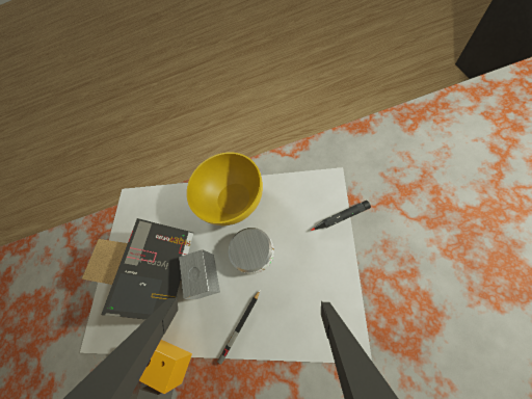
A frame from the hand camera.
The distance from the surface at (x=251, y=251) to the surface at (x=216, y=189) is 17.7 cm.
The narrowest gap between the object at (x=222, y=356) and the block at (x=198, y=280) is 6.2 cm.
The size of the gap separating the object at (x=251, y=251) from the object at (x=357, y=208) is 7.9 cm.
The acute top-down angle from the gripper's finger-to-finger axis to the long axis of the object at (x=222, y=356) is 60 degrees.
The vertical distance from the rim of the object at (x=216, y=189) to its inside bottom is 6.5 cm.
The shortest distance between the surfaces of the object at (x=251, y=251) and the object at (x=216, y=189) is 1.5 cm.
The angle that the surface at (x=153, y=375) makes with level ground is 0 degrees.
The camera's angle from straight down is 26 degrees.
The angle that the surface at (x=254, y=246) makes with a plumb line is 90 degrees.
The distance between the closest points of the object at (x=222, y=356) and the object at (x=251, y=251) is 3.0 cm.
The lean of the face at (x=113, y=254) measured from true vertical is 90 degrees.
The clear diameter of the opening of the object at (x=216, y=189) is 14.9 cm.
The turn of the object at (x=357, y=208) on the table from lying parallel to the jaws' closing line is 24 degrees.
